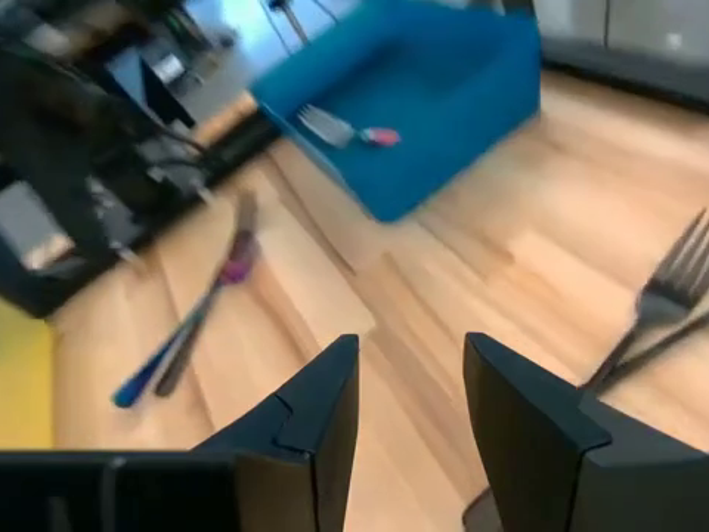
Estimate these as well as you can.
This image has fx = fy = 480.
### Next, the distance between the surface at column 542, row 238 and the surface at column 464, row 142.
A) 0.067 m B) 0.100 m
B

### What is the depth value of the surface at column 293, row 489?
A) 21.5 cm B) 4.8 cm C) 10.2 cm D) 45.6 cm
B

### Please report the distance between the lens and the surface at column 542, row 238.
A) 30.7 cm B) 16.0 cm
A

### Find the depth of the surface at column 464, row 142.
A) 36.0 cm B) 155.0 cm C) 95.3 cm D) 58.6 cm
A

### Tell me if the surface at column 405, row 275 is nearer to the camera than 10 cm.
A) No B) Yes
A

